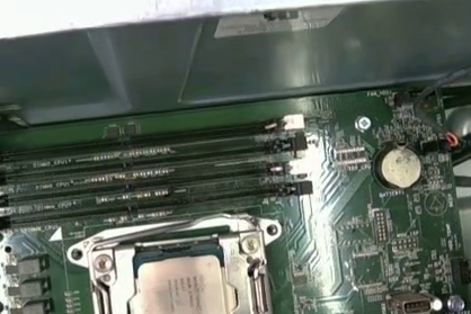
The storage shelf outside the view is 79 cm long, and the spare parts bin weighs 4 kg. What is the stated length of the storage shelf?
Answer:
The storage shelf is stated to be 79 cm long.
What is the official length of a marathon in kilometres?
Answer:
Approximately 42.2 kilometres.
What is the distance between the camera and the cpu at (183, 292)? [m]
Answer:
That's 0.21m.
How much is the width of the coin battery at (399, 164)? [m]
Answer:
Approximately 0.02m.
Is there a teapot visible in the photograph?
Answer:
No, there is not.
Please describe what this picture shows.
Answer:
The picture shows the interior of a computer case, with a green circuit board carrying a processor, memory slots and a round silver battery.
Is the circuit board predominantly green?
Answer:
Yes, it is.
